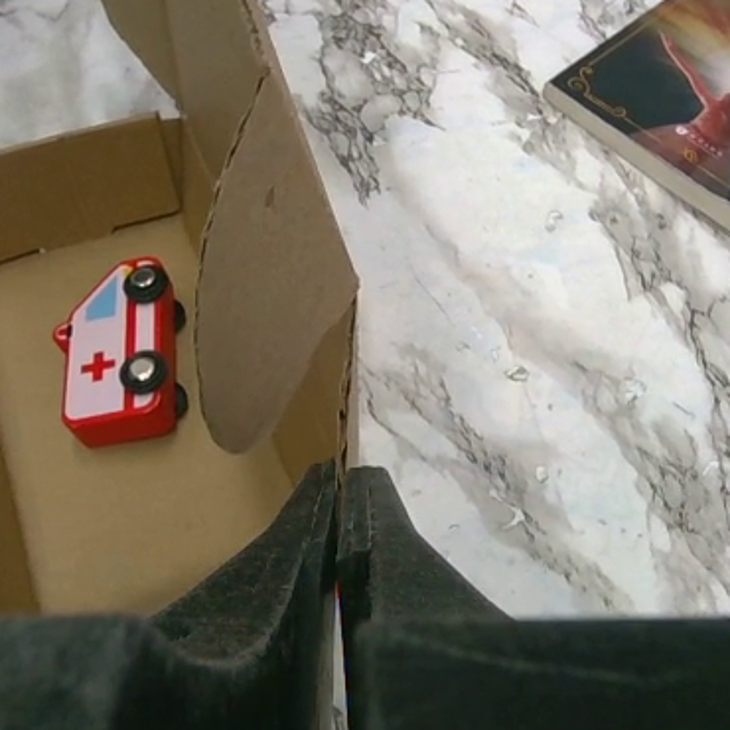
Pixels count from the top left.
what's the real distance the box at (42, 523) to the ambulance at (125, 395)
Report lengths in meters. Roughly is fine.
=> 0.05 m.
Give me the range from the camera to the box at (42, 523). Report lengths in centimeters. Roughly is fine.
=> 26 cm.
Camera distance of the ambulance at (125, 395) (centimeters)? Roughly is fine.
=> 27 cm.
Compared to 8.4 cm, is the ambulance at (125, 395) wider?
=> No.
